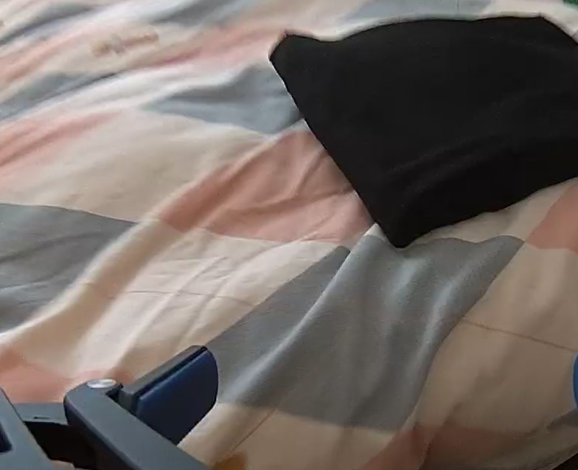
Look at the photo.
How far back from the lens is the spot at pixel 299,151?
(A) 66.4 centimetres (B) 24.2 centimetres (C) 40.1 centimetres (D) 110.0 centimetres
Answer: C
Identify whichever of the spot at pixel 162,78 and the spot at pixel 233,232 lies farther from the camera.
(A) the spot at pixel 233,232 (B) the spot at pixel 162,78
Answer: B
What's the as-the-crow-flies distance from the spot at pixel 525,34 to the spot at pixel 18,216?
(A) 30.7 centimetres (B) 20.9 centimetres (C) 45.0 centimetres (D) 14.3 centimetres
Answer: C
